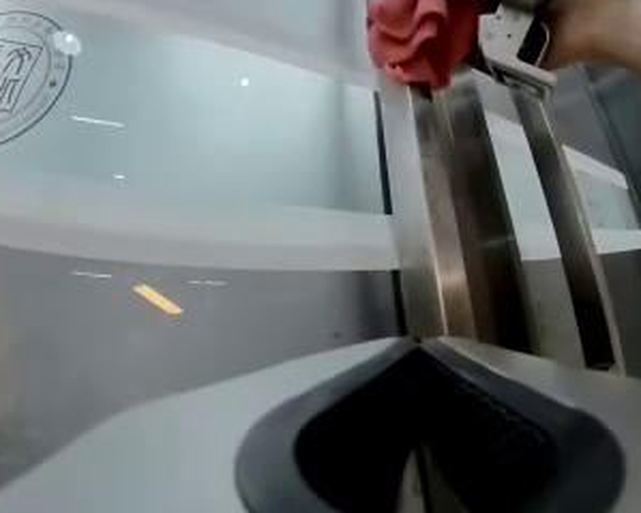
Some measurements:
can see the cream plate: No
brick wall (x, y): Brick wall not found
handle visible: Yes
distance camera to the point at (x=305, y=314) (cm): 25.6
